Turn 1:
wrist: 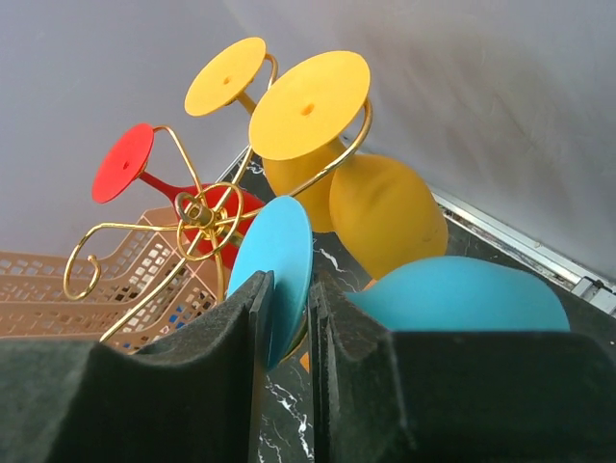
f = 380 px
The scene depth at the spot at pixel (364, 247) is 28.4cm.
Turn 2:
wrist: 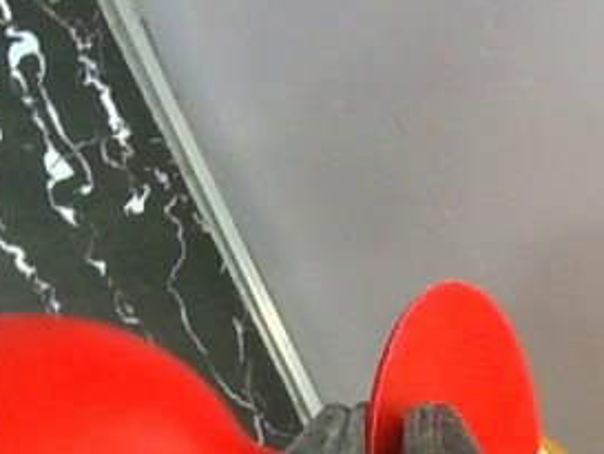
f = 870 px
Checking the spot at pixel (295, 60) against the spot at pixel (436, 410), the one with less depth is the spot at pixel (436, 410).
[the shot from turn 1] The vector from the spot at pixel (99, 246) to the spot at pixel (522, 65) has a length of 78.2cm.
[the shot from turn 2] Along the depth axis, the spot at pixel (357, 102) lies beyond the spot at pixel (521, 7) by 10.2cm.
